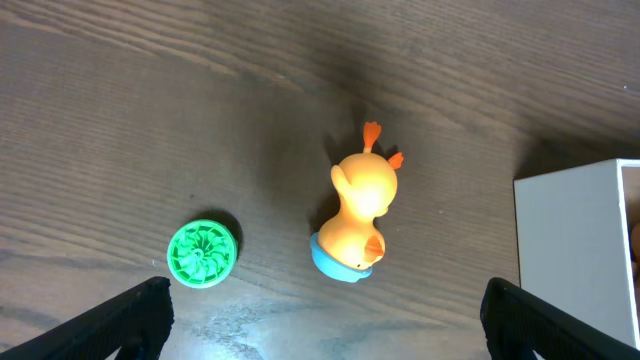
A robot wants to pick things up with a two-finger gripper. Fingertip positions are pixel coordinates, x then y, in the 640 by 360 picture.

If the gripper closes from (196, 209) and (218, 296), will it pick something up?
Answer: Yes

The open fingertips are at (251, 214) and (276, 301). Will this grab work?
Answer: No

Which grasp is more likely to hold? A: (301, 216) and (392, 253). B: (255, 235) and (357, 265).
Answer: A

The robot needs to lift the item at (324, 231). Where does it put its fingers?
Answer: [[310, 190], [397, 213]]

